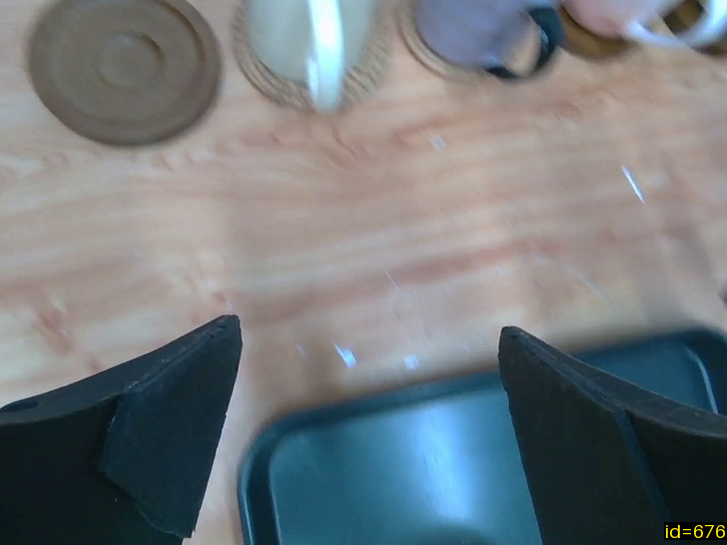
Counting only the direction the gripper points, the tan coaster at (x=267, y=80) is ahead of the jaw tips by 20.2 cm.
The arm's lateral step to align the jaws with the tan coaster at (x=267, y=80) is 7.1 cm left.
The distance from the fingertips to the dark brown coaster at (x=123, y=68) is 24.6 cm.
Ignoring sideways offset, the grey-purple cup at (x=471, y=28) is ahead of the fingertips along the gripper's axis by 21.2 cm.
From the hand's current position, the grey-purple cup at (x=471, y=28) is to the right.
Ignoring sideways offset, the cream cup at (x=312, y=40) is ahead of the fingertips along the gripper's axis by 15.5 cm.
